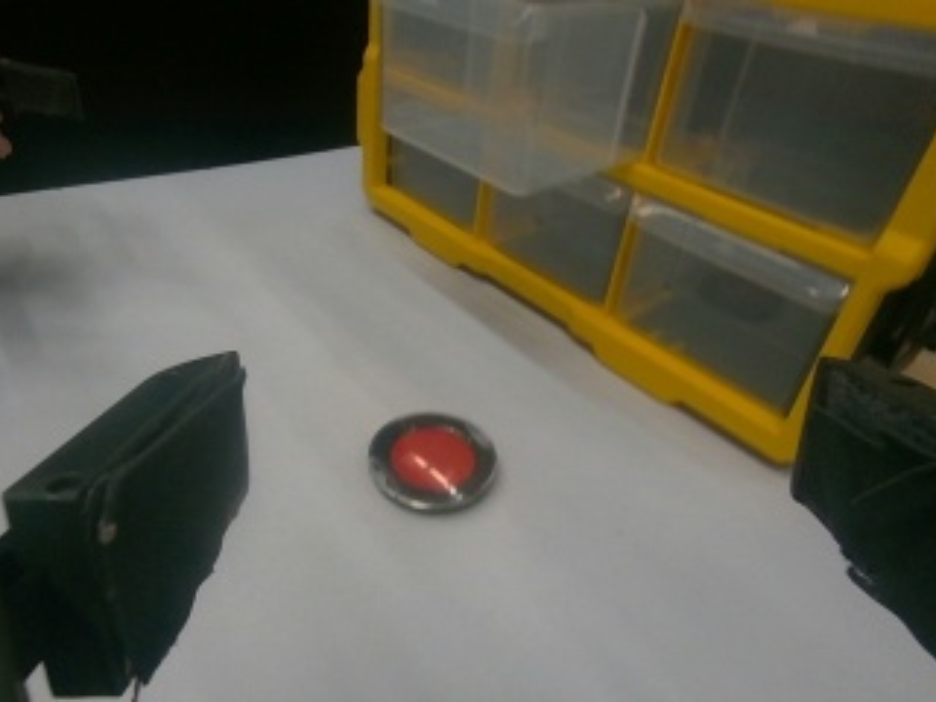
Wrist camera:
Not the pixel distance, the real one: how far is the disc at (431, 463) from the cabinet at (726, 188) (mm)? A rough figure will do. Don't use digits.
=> One hundred ninety-four millimetres.
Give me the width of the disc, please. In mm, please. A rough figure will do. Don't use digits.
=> Fifty-eight millimetres.
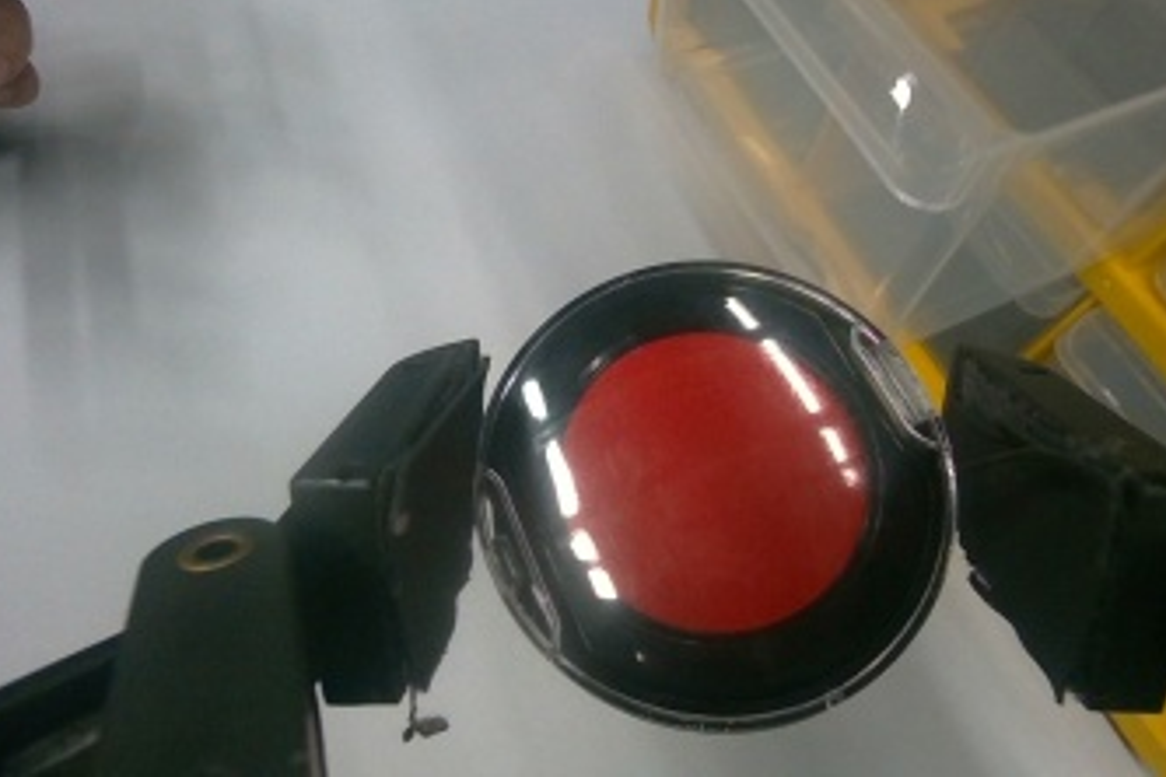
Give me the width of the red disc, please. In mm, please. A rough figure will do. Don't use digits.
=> Thirty-two millimetres.
